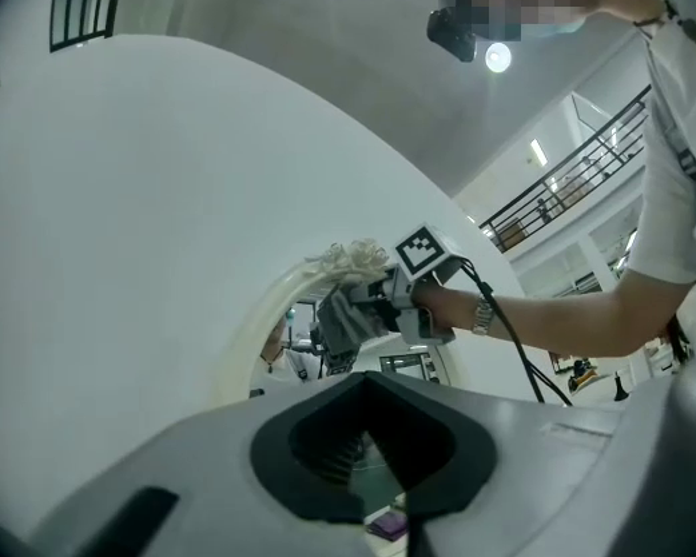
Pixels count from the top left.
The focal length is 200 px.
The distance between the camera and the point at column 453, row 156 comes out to 3364 mm.
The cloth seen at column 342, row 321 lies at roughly 356 mm from the camera.
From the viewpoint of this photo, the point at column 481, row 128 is 2750 mm away.
